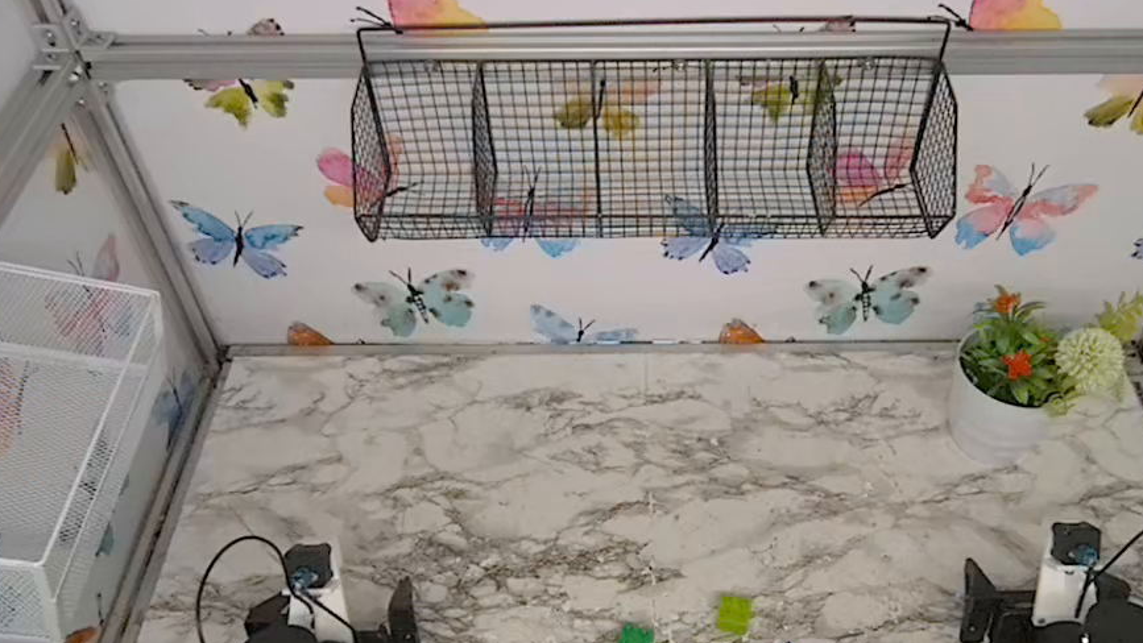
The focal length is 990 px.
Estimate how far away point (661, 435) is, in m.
1.15
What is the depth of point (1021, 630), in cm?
84.1
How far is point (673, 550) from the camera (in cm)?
105.3
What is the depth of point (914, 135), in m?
1.00
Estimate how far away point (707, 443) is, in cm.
114.6
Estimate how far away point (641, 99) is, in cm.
97.2
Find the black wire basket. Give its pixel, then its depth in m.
(771, 121), 1.004 m
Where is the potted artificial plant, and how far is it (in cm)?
(1013, 373), 100.4 cm
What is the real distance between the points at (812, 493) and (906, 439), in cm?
13.9
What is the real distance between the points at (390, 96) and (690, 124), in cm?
29.4
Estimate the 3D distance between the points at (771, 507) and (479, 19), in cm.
57.7
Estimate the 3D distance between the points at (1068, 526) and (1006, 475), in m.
0.32
